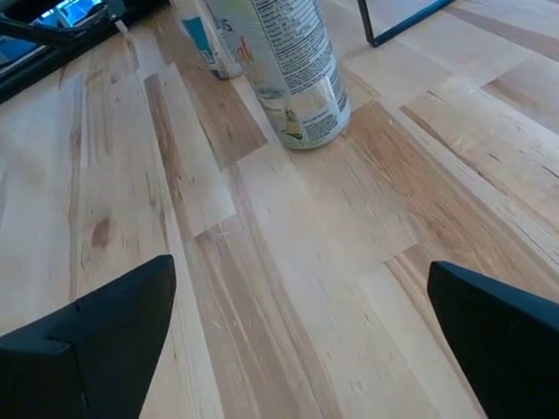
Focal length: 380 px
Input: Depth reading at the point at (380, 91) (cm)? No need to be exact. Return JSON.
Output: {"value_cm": 28}
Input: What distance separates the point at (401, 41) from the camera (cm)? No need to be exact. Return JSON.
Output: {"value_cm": 31}
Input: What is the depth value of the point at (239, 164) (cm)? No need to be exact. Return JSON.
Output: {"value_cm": 29}
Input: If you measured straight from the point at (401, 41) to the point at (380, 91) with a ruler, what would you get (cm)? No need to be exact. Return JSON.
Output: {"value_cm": 6}
